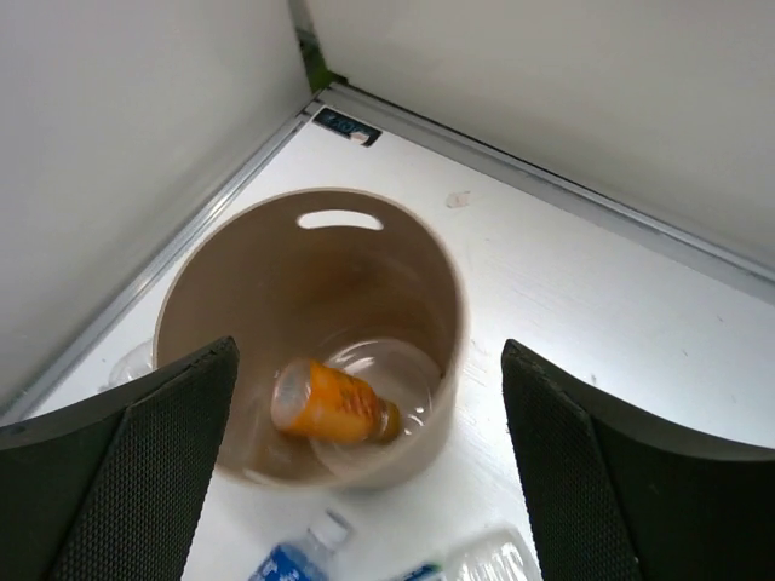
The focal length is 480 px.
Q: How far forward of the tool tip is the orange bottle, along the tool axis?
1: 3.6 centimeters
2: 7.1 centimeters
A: 2
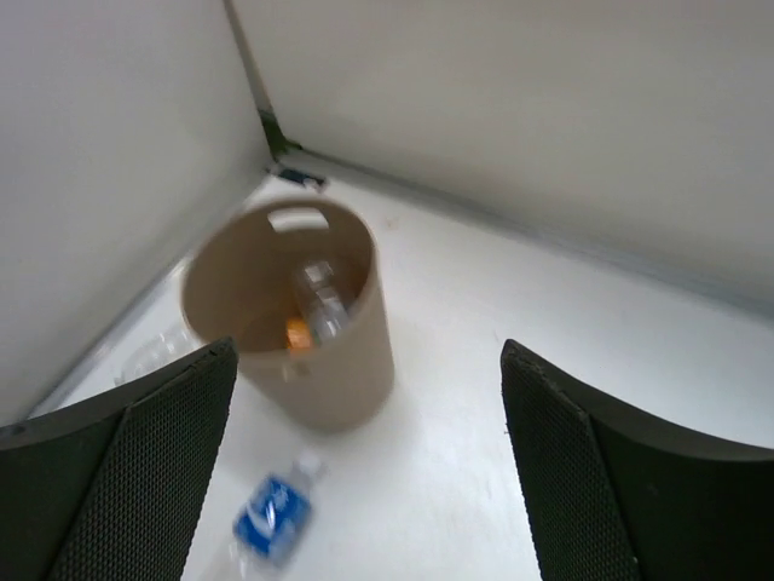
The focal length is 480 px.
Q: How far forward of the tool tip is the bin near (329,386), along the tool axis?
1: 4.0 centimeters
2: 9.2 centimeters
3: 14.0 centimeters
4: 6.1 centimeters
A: 3
